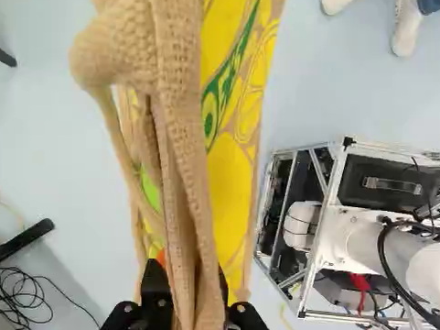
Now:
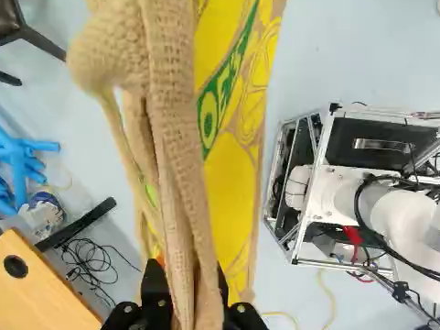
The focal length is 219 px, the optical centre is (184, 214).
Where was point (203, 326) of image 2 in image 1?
moved
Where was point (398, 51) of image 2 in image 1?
[353, 88]
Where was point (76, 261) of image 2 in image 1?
out of view
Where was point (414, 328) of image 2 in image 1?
out of view
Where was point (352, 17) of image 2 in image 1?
[310, 51]
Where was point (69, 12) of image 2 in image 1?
[10, 7]
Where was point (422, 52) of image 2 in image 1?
[375, 90]
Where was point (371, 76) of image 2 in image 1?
[328, 110]
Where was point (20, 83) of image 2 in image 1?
out of view
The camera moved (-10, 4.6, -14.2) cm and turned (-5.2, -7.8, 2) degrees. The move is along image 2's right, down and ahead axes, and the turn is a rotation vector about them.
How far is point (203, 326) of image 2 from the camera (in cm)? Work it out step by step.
In image 1: it moved, so can't triangulate
Estimated depth ≈ 10.0 cm
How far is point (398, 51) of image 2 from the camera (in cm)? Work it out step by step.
In image 1: (353, 88)
Lens distortion: too large to triangulate
Estimated depth ≈ 103.3 cm
